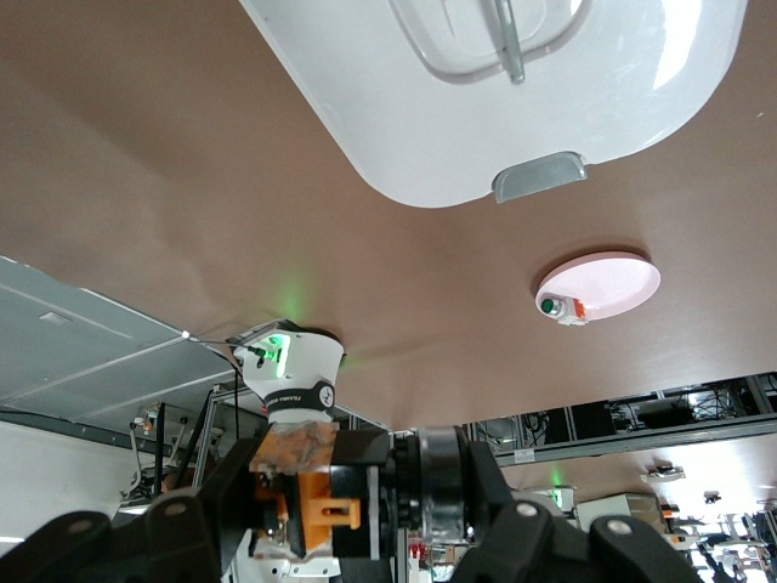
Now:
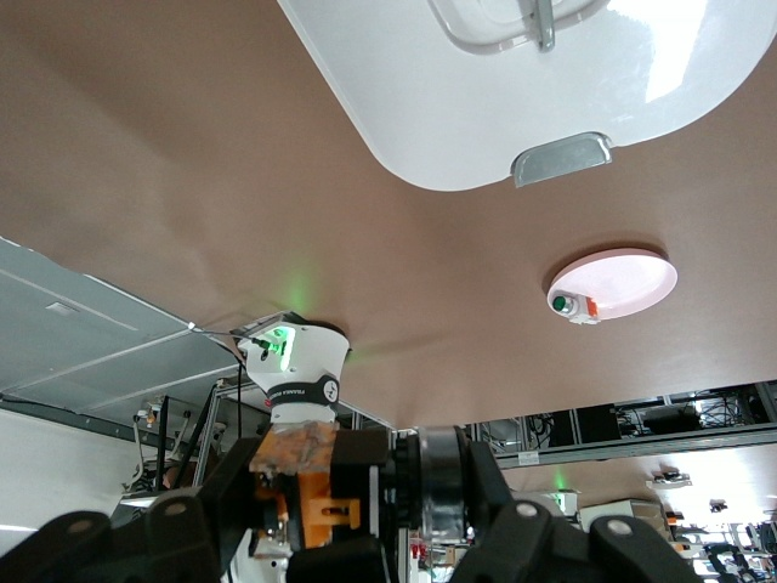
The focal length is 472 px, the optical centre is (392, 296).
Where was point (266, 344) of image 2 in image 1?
[262, 352]
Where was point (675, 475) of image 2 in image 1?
[669, 468]
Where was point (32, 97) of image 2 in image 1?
[26, 121]
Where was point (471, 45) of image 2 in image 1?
[448, 75]
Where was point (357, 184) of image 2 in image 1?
[347, 196]
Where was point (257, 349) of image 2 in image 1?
[253, 356]
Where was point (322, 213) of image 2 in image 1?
[313, 224]
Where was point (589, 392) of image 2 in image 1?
[582, 390]
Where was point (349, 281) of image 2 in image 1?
[341, 289]
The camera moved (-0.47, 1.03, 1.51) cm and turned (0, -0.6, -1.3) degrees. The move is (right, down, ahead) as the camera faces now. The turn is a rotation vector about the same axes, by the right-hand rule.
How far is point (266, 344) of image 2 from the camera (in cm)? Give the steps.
In image 1: (262, 352)
Lens distortion: small
Without the rotation = (262, 352) rotated by (0, 0.6, 1.3) degrees = (266, 349)
Shift in y = 349 - 344 = 5 px, too small to triangulate
Depth ≈ 87.0 cm
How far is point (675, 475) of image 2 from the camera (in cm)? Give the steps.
In image 1: (669, 468)
Lens distortion: small
Without the rotation = (669, 468) rotated by (0, 0.6, 1.3) degrees = (672, 475)
Shift in x = 672 - 675 = -3 px, too small to triangulate
Depth ≈ 202.7 cm
